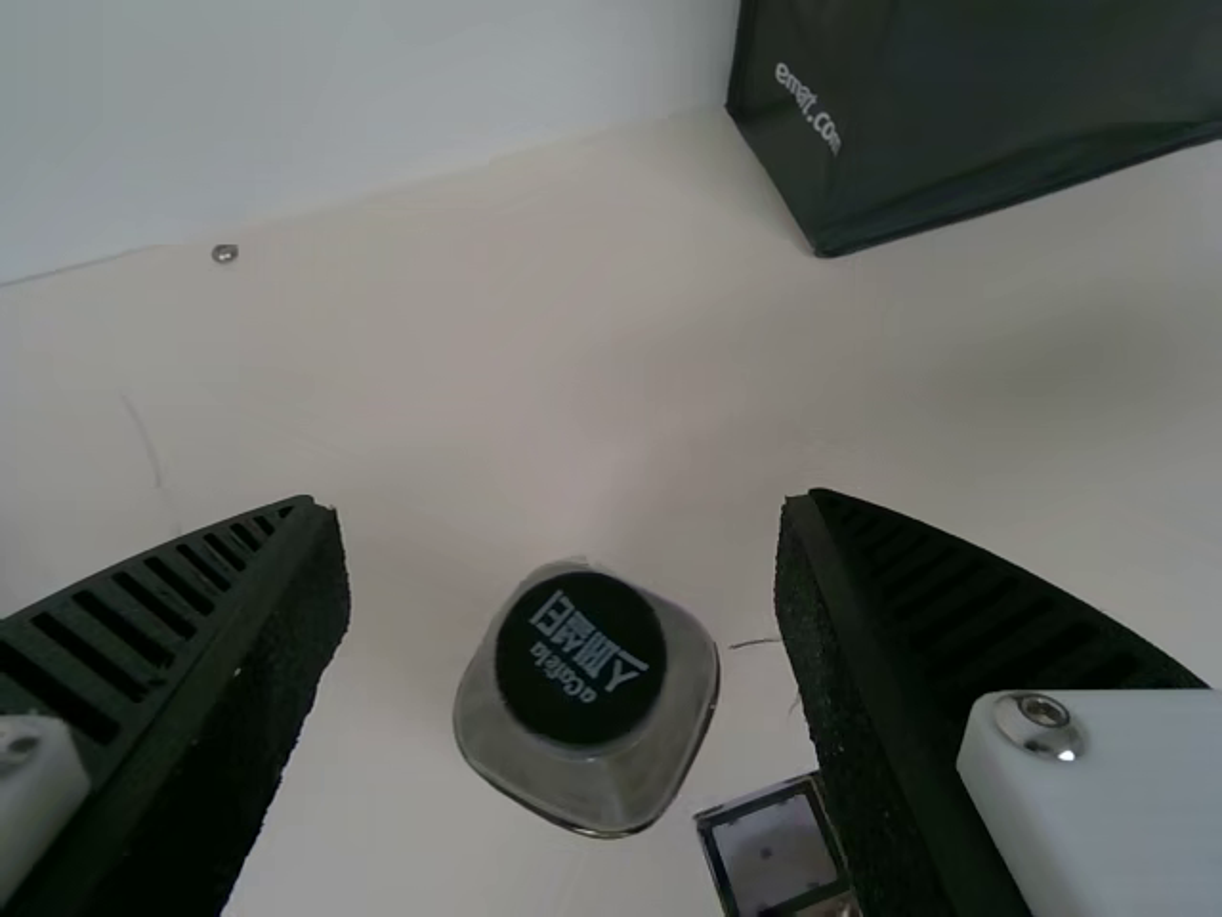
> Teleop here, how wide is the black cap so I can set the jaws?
My estimate is 3.7 cm.
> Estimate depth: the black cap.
16.2 cm from the camera.
